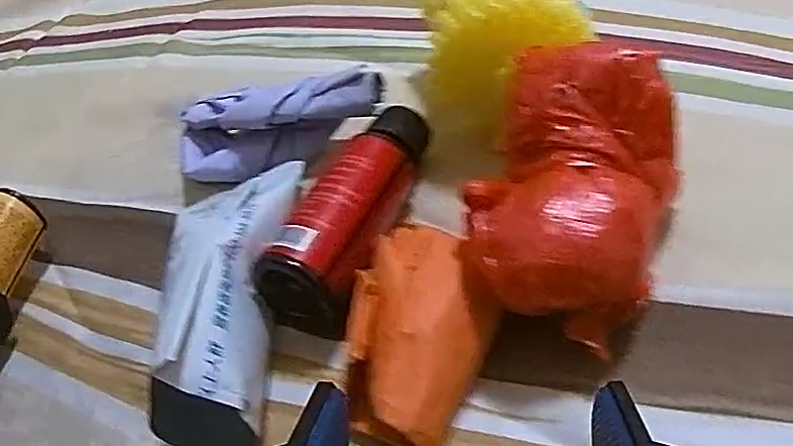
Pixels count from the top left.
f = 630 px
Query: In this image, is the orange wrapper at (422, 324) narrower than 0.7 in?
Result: no
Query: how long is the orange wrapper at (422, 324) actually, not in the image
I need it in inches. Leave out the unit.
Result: 1.9
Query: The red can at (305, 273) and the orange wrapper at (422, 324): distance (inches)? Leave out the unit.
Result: 1.2
